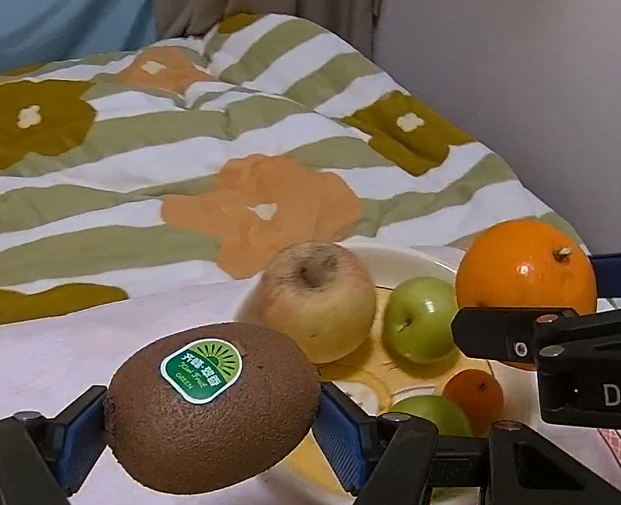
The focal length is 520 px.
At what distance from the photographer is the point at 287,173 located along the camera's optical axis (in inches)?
30.45

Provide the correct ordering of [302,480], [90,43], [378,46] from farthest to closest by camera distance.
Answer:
[378,46] → [90,43] → [302,480]

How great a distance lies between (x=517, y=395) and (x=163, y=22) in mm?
1236

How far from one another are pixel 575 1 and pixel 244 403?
100.9cm

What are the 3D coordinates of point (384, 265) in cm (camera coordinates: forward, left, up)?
(36.6, -5.3, -0.9)

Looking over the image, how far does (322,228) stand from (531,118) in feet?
2.003

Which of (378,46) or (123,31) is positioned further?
(378,46)

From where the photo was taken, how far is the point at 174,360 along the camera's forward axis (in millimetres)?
127

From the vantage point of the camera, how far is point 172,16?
1.182 m

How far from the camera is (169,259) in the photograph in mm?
627

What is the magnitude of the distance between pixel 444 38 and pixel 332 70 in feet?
1.184

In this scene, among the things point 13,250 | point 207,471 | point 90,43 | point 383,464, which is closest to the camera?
point 383,464

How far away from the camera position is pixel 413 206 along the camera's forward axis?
2.476ft

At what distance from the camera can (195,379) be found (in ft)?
0.404

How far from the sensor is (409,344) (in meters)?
0.307

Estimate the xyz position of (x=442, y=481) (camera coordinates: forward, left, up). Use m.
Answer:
(0.098, -0.029, -0.047)

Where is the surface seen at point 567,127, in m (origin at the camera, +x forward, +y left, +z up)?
(0.929, -0.529, 0.252)

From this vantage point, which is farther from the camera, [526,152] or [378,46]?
[378,46]

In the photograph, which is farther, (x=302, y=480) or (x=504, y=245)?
(x=302, y=480)

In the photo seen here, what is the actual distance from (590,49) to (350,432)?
0.977 meters

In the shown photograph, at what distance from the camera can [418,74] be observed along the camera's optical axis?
1315 millimetres

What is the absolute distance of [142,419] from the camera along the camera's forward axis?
11.8 cm

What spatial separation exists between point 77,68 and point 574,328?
1169mm
